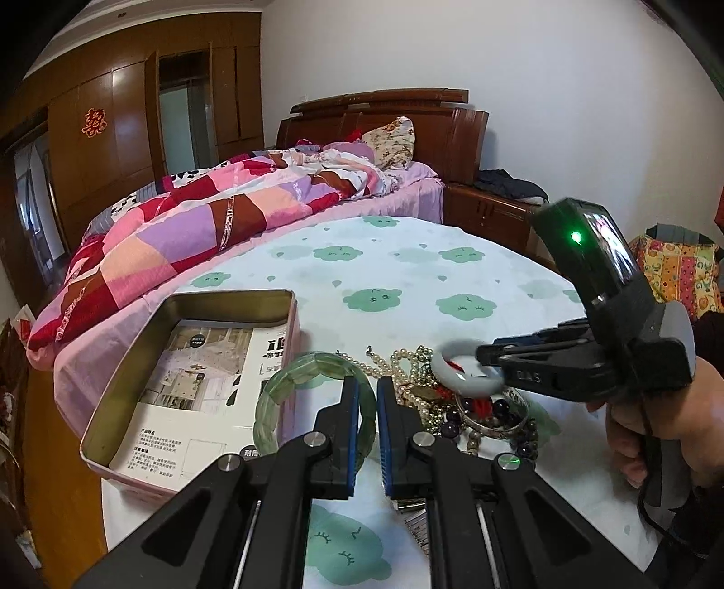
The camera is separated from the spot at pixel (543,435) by 171 mm.
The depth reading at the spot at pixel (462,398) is 193 mm.
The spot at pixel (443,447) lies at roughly 70 mm from the camera.
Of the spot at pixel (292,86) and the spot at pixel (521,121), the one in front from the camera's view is the spot at pixel (521,121).
